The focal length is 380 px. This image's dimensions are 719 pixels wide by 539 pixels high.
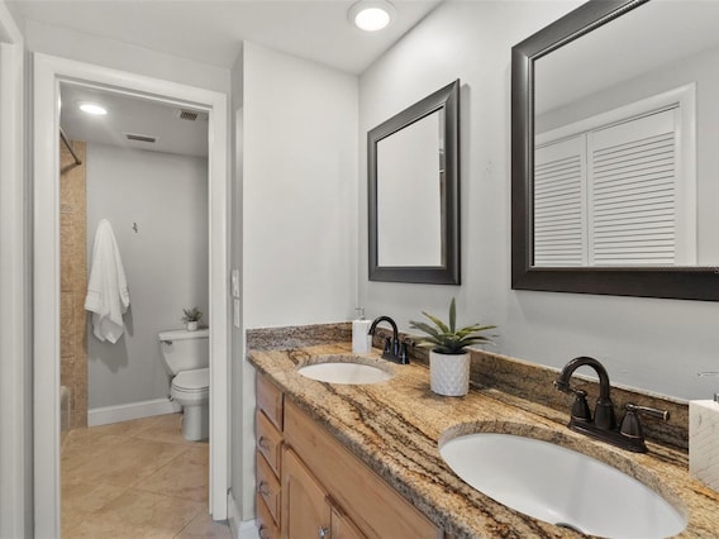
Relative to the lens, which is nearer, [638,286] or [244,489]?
[638,286]

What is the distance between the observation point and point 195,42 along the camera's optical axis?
170cm

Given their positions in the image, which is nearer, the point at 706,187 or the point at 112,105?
the point at 706,187

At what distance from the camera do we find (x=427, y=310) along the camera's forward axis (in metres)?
1.55

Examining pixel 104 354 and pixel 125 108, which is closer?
pixel 125 108

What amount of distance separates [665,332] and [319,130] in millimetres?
1572

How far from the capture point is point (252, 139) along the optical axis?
1693 mm

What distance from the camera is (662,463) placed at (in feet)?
2.41

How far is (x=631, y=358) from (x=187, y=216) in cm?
329

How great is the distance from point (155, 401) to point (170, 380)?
0.70 feet

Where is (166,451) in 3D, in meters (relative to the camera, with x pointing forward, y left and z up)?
(2.60, 1.32, -1.24)

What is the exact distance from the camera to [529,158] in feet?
3.67

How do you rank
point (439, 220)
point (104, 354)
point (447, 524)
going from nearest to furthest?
point (447, 524), point (439, 220), point (104, 354)

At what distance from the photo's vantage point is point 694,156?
79 centimetres

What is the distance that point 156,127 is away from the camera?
260 cm

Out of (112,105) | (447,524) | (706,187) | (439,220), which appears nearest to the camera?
(447,524)

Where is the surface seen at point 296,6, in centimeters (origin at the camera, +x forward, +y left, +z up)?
(147, 24, 101)

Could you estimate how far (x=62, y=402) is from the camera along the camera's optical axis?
2563 millimetres

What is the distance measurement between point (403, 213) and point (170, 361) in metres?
2.37

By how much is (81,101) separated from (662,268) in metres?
2.80

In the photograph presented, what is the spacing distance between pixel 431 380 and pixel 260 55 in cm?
156

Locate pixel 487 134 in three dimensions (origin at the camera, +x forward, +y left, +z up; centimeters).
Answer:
(127, -42, 44)

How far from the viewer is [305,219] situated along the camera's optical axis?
184 cm
